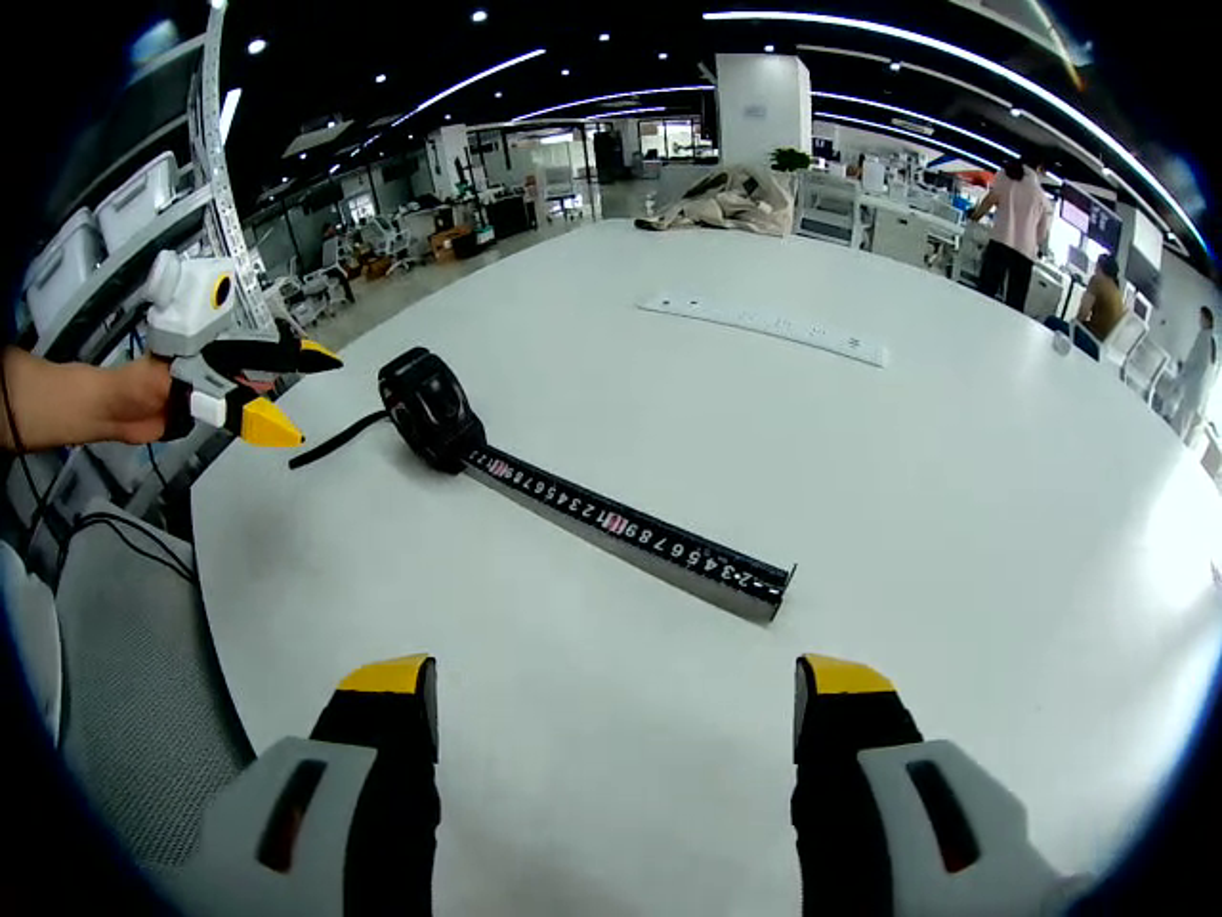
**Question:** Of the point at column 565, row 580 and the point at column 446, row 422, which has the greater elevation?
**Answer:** point at column 446, row 422

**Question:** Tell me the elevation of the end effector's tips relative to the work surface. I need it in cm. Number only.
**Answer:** 6.3

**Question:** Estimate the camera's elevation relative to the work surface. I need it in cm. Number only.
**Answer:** 19.6

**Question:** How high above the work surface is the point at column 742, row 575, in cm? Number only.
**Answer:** 1.6

